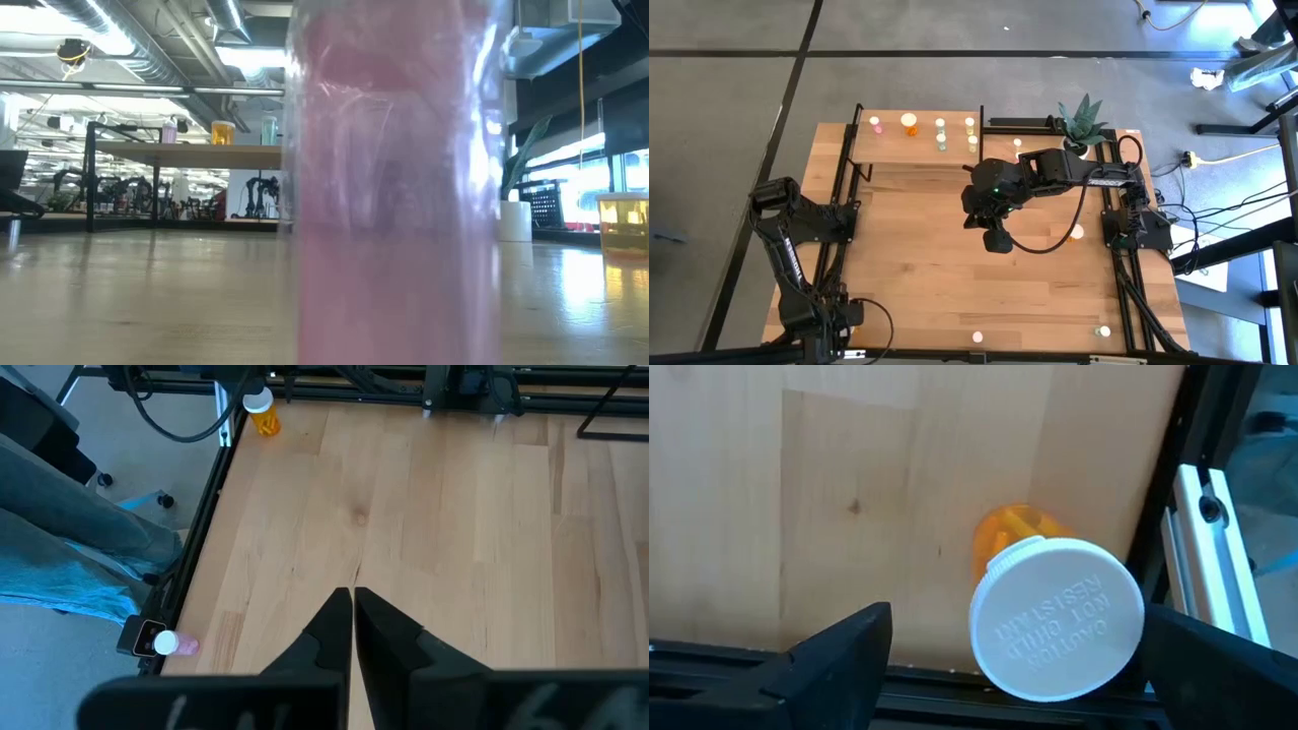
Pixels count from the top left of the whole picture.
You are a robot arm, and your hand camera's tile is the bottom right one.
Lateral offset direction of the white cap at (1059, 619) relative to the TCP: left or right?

My answer: right.

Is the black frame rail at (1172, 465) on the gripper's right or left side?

Right.

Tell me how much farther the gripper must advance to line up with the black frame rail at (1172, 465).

0.062 m.

